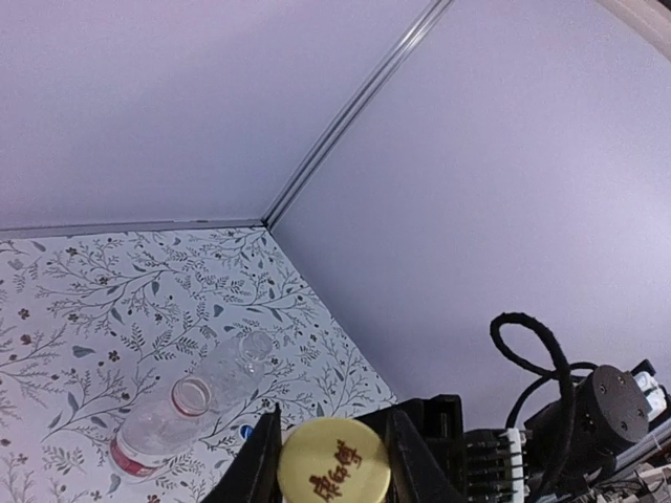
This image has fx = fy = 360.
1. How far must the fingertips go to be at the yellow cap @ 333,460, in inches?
around 0.6in
